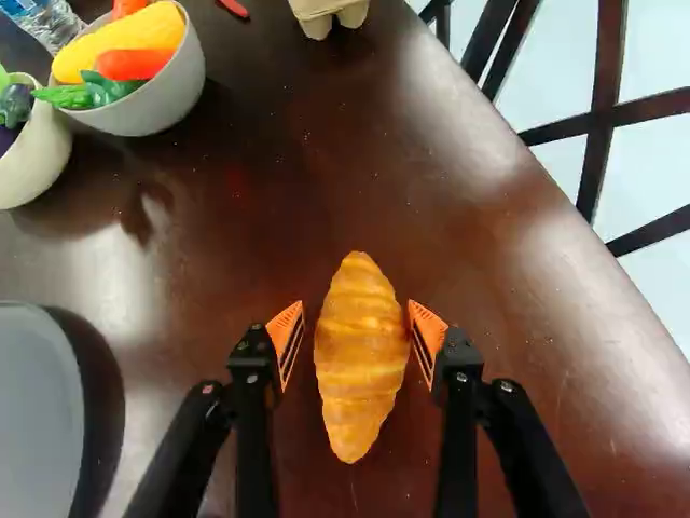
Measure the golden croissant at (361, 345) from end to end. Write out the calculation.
True span: about 13.7 cm
Edges: (361, 253), (361, 458)
Apparent span = 458 - 253 = 205 px
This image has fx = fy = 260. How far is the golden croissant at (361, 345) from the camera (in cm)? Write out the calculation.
Distance from the camera = focal length * true span / apparent span = 260 * 13.7 / 205 = 17.4 cm
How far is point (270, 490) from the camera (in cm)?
8.1
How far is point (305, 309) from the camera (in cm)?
22.1
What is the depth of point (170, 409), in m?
0.21
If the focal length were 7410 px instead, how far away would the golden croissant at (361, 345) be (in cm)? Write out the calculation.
Distance from the camera = focal length * true span / apparent span = 7410 * 13.7 / 205 = 495.2 cm
